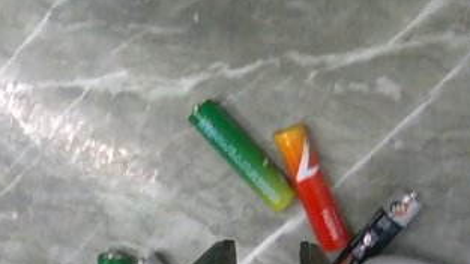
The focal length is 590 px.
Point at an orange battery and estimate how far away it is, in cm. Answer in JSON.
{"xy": [293, 141], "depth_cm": 19.0}
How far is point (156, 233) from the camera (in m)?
0.209
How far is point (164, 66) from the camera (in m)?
0.195
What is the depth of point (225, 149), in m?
0.192
